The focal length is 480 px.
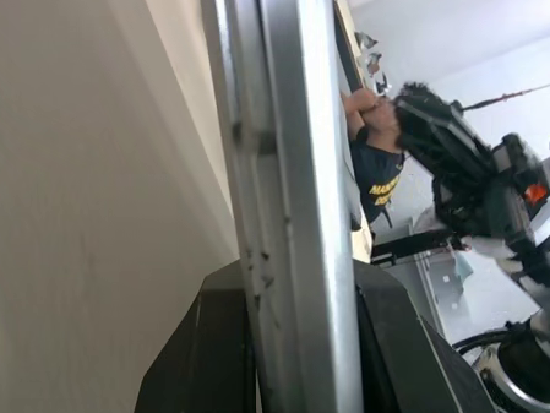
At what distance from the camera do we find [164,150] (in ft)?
0.62

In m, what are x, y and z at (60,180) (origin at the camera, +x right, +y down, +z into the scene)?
(-0.060, -0.007, 0.131)

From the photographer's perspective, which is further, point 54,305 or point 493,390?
point 493,390

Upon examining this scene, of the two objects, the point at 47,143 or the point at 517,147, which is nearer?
the point at 47,143

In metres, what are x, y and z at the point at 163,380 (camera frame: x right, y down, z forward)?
(-0.014, 0.022, 0.060)

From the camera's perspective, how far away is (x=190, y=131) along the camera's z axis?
214mm

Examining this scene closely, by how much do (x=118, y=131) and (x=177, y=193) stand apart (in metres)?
0.03

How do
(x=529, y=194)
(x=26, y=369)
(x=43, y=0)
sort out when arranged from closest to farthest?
1. (x=26, y=369)
2. (x=43, y=0)
3. (x=529, y=194)

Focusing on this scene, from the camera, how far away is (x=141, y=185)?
16.6 centimetres

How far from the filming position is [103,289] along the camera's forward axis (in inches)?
5.15

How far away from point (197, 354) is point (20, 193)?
8.1 cm

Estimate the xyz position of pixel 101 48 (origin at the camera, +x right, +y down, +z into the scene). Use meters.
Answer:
(-0.063, -0.057, 0.172)

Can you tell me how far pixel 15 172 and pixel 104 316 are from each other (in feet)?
0.14

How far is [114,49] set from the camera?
7.06 inches

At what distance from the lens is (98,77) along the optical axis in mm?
165

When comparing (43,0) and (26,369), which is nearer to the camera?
(26,369)

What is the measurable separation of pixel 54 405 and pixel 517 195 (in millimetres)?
271

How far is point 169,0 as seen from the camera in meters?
0.25

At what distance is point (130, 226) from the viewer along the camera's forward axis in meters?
0.15

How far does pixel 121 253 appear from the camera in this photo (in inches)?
5.63

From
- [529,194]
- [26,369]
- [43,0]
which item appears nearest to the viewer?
[26,369]

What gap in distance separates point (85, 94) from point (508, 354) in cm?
38.0

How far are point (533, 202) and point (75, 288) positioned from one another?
0.26 metres
